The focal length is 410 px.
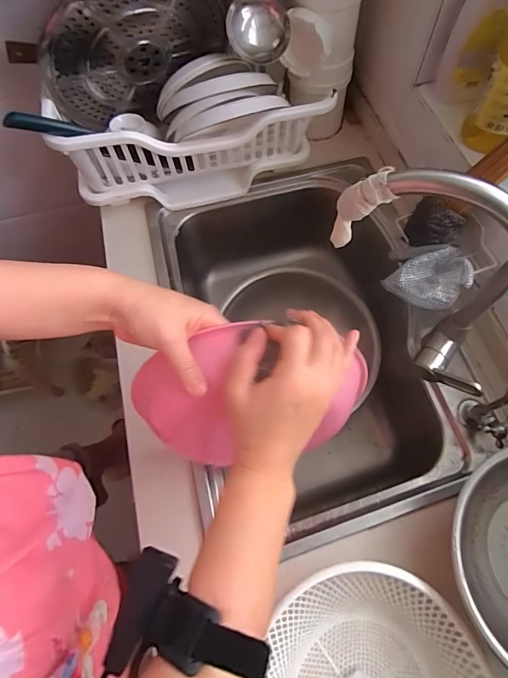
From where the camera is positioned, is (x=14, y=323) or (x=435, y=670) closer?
(x=14, y=323)

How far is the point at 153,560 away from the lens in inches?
14.40

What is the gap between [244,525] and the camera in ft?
1.123

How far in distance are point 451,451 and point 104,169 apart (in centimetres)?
68.4

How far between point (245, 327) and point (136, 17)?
1.611 ft

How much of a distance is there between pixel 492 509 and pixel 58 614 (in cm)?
48.1

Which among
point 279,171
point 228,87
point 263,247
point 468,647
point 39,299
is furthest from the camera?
point 263,247

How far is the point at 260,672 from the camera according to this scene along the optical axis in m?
0.329

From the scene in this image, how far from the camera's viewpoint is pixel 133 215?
75.4 cm

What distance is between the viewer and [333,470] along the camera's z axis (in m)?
0.774

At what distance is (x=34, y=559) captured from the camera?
0.442m

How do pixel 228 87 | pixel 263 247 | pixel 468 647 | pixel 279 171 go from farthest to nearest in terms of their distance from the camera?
pixel 263 247 → pixel 279 171 → pixel 228 87 → pixel 468 647

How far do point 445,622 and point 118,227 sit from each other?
2.445ft

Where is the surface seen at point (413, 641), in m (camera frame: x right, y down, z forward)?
(0.185, 0.322, 0.512)

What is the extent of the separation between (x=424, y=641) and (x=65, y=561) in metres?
0.395

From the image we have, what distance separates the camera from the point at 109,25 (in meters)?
0.527

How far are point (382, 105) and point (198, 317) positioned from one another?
2.018ft

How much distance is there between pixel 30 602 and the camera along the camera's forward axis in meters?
0.422

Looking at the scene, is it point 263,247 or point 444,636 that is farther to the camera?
point 263,247

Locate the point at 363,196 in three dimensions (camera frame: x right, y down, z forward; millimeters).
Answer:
(106, -140, 360)

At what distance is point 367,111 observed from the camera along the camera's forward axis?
29.74 inches

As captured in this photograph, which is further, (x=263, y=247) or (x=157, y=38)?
(x=263, y=247)

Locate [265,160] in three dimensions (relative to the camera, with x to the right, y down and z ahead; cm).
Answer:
(2.5, -32.9, 68.8)
